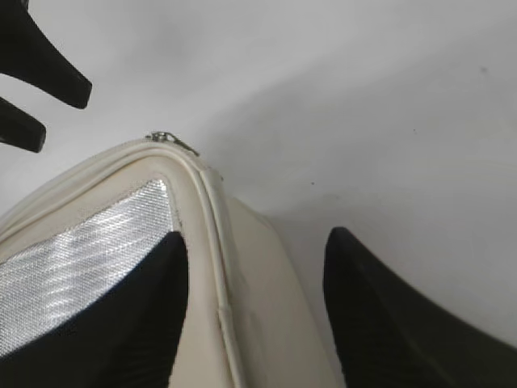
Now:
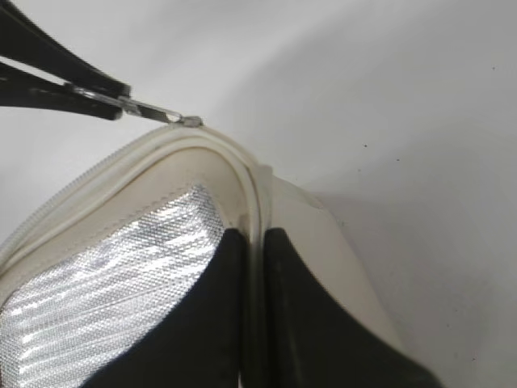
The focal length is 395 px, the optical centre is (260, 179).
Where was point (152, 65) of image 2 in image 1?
[150, 104]
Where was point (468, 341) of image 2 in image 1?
hidden
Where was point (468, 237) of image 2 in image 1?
hidden
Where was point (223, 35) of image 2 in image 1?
[214, 88]
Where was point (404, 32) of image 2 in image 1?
[356, 106]
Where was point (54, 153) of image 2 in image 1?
[50, 169]
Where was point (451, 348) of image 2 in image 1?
hidden
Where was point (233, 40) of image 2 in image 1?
[222, 93]
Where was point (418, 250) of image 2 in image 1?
hidden
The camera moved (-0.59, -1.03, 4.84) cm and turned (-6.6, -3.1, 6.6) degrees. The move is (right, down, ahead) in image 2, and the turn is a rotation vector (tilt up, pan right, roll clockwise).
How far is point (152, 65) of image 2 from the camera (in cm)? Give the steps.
Match in image 1: (150, 104)
Lens distortion: small
With the camera's turn undone = (150, 104) rotated by (6.6, 3.1, -6.6) degrees = (159, 69)
Disparity in x = 159 - 152 = 7 px, too small to triangulate
Depth: about 31.9 cm
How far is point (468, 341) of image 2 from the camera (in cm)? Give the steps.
Match in image 1: hidden, so can't triangulate
Depth: about 19.0 cm
